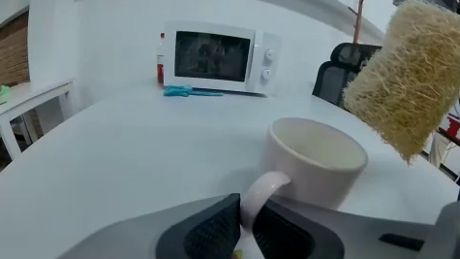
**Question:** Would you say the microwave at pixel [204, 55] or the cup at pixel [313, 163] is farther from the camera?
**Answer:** Farther: the microwave

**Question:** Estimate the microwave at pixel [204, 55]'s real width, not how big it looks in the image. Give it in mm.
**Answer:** Around 238 mm across.

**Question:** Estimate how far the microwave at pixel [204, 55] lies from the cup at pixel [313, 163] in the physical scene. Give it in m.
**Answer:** roughly 0.519 m

